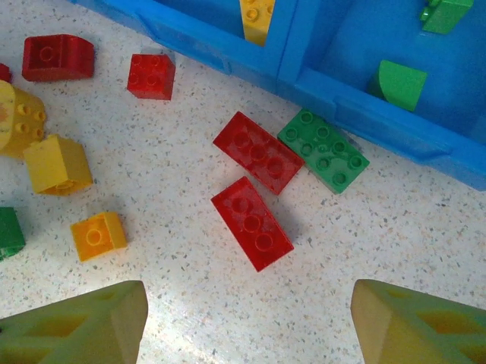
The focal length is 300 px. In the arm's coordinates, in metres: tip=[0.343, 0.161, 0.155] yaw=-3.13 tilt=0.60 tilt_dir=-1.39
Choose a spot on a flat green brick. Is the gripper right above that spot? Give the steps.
Flat green brick: pixel (323, 149)
Spot straight below the gripper: (268, 255)
Offset right in the image ≈ 0.042 m
Offset up in the image ≈ 0.076 m
Image right, in the arm's axes = (cos(yaw), sin(yaw)) = (cos(-3.13), sin(-3.13)) = (-1.000, -0.012)
Image up, in the arm's axes = (-sin(yaw), cos(yaw)) = (0.012, -1.000)
Move = offset right × image right + offset up × image up = 0.042 × (-1.000, -0.012) + 0.076 × (0.012, -1.000) = (-0.041, -0.077) m
New position = tip + move = (0.343, 0.161) + (-0.041, -0.077) = (0.302, 0.084) m
Length of the move = √((-0.041)² + (-0.077)²) = 0.087 m
Lined up (within 0.02 m)? 0.087 ≥ 0.02, so no
